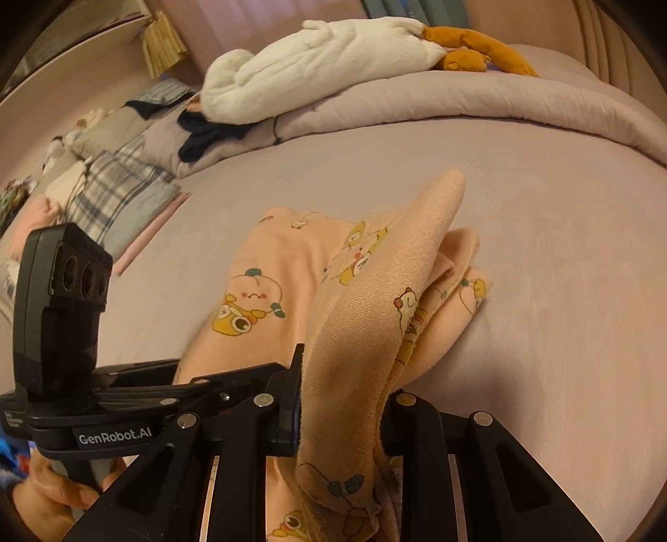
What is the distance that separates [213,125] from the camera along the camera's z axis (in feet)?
1.43

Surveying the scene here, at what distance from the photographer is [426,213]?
8.9cm

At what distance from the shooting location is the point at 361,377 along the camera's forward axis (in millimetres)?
73

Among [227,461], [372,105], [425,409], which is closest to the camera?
[227,461]

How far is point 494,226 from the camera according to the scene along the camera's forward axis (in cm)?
15.6

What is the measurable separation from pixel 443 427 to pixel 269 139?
52.6cm

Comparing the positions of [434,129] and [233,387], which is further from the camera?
[434,129]

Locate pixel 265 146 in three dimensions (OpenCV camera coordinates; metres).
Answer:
(-0.137, -0.284, 0.457)

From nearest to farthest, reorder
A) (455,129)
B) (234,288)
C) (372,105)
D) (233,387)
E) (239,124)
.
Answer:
1. (233,387)
2. (234,288)
3. (455,129)
4. (372,105)
5. (239,124)

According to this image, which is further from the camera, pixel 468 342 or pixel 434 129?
pixel 434 129

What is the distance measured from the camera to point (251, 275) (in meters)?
0.15

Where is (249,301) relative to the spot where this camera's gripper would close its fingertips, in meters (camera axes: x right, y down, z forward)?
(-0.047, -0.028, 0.009)

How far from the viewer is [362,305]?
0.261ft

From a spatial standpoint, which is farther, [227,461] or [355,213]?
[355,213]

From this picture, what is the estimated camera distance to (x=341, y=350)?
7.6 cm

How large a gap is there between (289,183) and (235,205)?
0.08m

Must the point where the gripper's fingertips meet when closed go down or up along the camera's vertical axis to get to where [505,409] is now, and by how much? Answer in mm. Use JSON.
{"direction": "down", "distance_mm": 22}

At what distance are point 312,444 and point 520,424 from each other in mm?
97

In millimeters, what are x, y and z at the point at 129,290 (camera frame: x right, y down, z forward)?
(-313, 7, 306)

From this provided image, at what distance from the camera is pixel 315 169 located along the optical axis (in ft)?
0.98

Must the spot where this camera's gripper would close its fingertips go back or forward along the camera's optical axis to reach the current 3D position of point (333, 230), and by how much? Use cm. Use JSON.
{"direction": "forward", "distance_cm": 3.8}

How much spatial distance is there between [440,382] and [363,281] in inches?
2.76

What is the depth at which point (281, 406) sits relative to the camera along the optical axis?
75 mm

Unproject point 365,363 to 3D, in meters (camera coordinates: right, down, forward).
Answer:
(0.010, 0.023, 0.074)

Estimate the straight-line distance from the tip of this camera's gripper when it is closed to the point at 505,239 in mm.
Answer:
139

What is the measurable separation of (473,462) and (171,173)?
0.83 m

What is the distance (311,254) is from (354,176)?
0.14 m
